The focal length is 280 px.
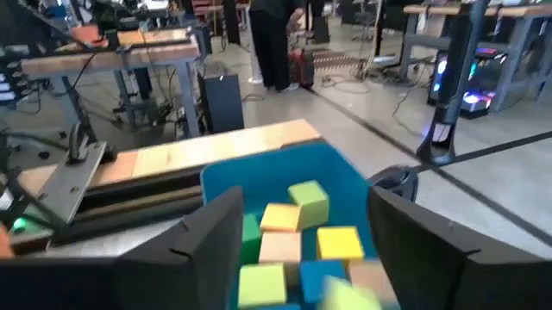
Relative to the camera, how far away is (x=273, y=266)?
0.634 feet

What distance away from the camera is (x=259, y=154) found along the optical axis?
263 mm

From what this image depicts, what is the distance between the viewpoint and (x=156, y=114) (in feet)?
7.49

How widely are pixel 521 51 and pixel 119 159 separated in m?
2.91

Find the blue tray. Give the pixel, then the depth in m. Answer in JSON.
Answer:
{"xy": [260, 173], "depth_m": 0.268}

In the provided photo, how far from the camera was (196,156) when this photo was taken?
0.41 m

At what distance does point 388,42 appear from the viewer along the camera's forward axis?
12.309ft

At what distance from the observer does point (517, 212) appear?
1.38m

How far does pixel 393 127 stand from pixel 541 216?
3.746 feet

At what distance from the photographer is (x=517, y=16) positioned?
6.829ft

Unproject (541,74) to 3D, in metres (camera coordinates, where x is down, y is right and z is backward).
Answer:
(-0.733, 2.450, -2.554)

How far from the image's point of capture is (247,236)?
218mm

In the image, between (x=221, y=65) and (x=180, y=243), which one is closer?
(x=180, y=243)

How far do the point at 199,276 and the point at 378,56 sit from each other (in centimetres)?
390.9

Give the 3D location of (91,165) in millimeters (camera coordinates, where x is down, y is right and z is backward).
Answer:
(15, -234, -356)

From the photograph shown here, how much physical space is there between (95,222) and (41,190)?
92 millimetres

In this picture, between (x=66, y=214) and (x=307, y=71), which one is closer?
(x=66, y=214)

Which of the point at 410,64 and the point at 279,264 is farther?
the point at 410,64
